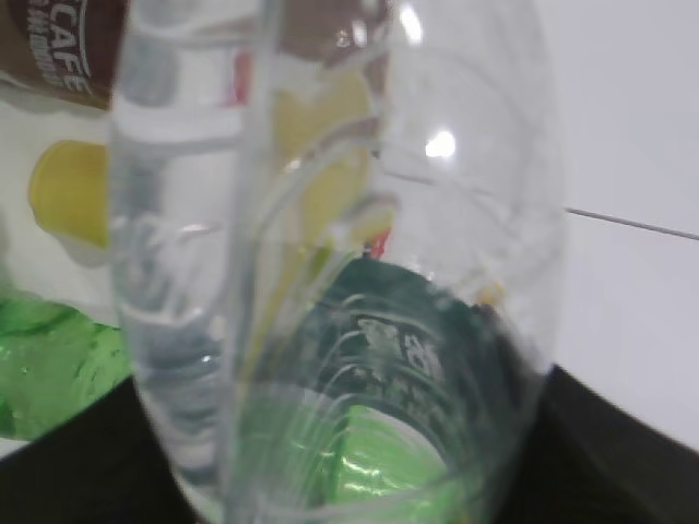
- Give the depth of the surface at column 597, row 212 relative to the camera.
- 39.8 cm.
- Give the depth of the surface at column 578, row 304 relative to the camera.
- 40.1 cm.
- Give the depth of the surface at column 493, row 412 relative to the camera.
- 10.2 cm.
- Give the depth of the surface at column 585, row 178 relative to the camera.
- 39.8 cm.
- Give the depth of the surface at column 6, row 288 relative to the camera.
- 23.7 cm.
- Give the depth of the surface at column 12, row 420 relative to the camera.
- 22.3 cm.
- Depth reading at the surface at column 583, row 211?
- 39.9 cm.
